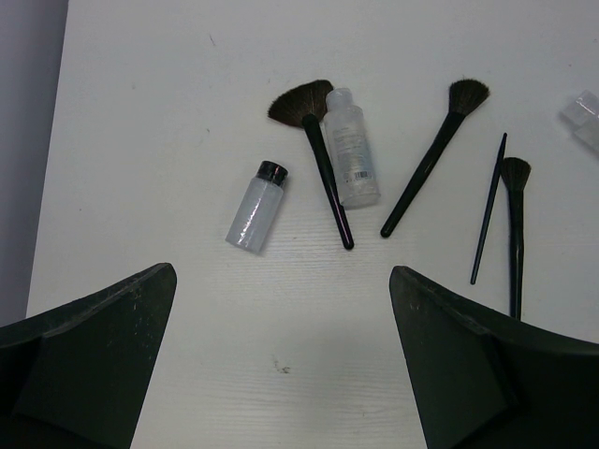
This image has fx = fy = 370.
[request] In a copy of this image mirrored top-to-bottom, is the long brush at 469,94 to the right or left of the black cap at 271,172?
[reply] right
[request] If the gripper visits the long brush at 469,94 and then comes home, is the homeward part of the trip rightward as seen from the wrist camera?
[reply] no
